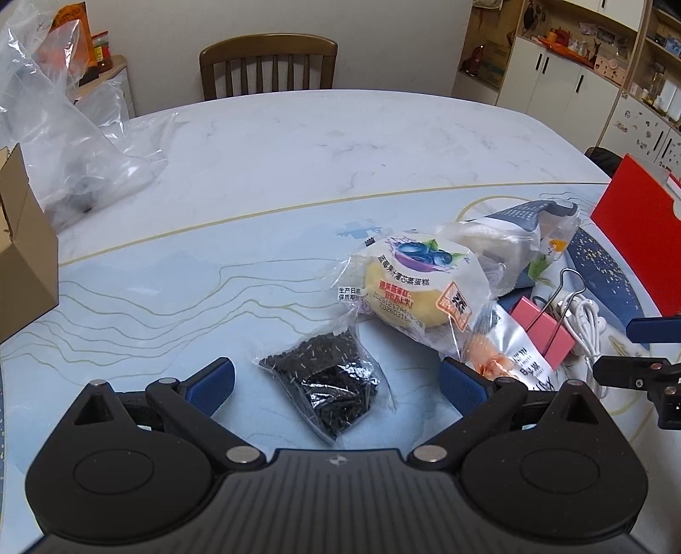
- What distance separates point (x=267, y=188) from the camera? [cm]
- 27.2 cm
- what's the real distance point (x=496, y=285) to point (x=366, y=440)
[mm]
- 126 mm
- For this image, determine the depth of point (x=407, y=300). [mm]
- 150 mm
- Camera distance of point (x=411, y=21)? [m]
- 0.873 m
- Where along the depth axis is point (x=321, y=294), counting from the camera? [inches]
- 8.0 in
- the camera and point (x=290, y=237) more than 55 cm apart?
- No
